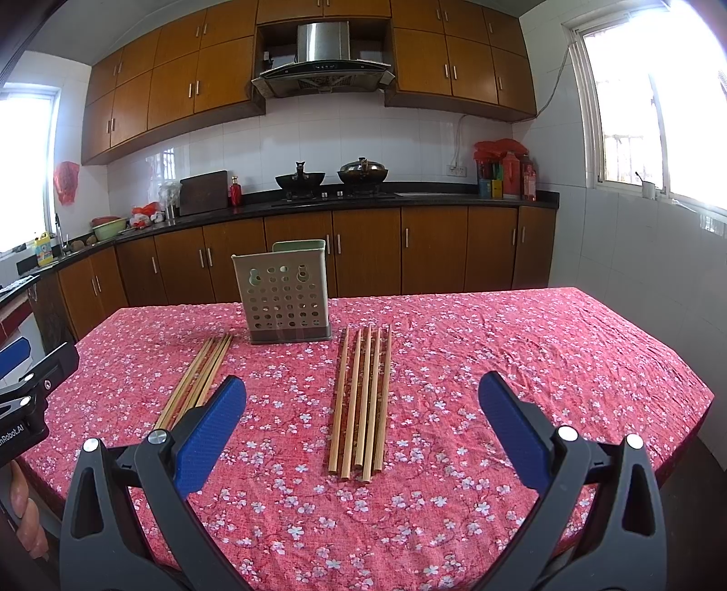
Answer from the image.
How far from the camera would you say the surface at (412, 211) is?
Somewhere near 149.4 cm.

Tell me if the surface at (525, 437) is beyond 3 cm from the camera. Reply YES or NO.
YES.

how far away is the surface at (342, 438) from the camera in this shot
24.7 cm from the camera.

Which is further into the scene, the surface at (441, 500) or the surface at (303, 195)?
I think the surface at (303, 195).

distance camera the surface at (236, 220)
Around 139.0 cm.

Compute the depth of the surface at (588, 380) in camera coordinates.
The camera is 27.5 cm from the surface at (588, 380).

